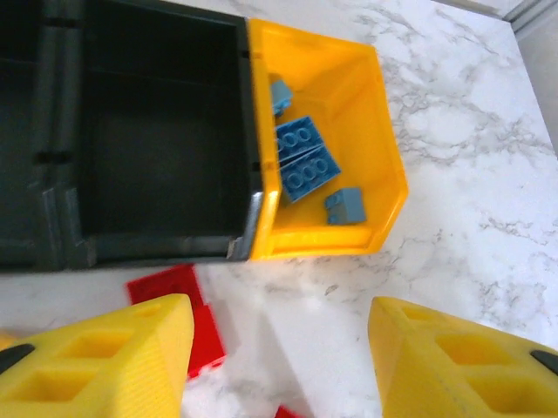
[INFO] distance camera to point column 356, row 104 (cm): 31.6
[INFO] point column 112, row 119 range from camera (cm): 27.7
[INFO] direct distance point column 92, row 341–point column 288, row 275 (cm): 23.4
